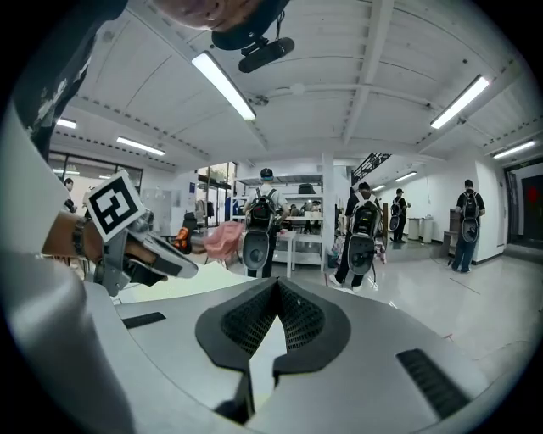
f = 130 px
**Question:** Does pixel 214,152 or pixel 215,223 sit farther from the camera? Answer in a sentence.
**Answer:** Pixel 215,223 is deeper.

**Question:** what's the real distance pixel 296,253 to pixel 344,132
In metres, please. Answer in a sentence.
**Answer:** I get 2.84 metres.

**Question:** How far apart are pixel 181,115 and pixel 325,228 in real space, point to point, in metres? Tell me briefly.
**Answer:** Close to 3.53 metres.

**Question:** Between pixel 215,223 and pixel 214,152, what's the distance, in metres? Tell me briefly.
**Answer:** About 3.53 metres.

**Question:** Distance from camera: which is greater, pixel 181,115 or pixel 344,132? Answer in a sentence.
**Answer:** Pixel 344,132 sits farther back.

**Question:** What distance separates pixel 325,228 from the camera, in metres? Tell me briefly.
**Answer:** Estimated at 2.48 metres.

